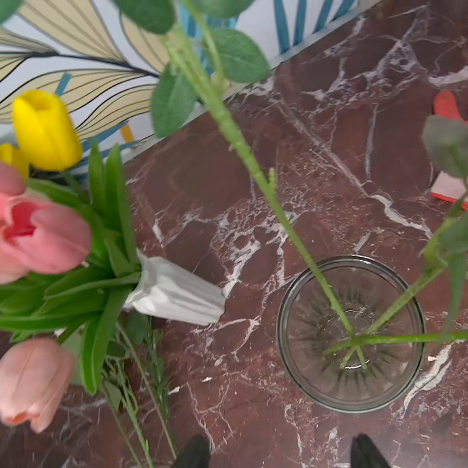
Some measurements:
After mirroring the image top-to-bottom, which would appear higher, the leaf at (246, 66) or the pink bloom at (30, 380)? the pink bloom
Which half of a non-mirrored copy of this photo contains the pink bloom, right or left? left
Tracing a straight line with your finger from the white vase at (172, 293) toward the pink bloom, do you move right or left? left
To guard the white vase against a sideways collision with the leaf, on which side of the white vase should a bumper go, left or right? right
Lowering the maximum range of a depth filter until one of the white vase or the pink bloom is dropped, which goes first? the white vase
